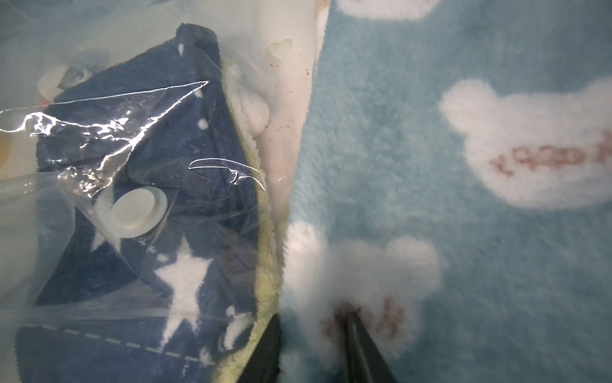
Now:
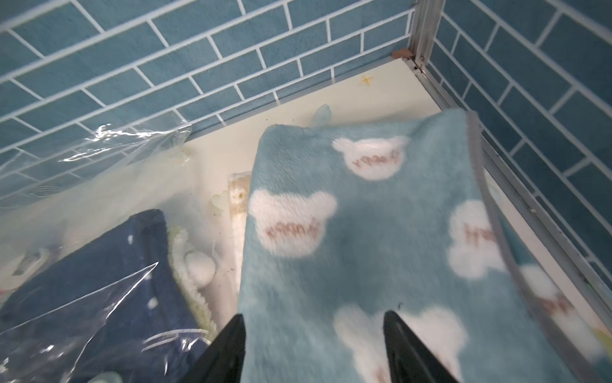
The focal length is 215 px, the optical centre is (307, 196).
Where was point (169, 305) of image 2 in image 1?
[220, 130]
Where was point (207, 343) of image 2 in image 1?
[257, 185]
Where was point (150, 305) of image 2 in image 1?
[200, 126]
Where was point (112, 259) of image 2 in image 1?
[159, 69]
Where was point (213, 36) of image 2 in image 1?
out of view
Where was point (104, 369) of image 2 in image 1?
[148, 183]
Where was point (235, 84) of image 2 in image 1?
out of view
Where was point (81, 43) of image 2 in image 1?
out of view
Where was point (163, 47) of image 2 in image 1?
out of view
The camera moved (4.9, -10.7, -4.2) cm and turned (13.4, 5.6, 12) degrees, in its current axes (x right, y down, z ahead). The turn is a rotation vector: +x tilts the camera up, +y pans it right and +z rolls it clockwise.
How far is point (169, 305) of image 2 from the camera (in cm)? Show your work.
Same point in image 1: (220, 130)
Lens distortion: small, but non-square pixels can throw off triangulation
Depth ≈ 24.8 cm
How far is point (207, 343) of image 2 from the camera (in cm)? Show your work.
Same point in image 1: (257, 185)
Lens distortion: small, but non-square pixels can throw off triangulation
Depth ≈ 25.0 cm
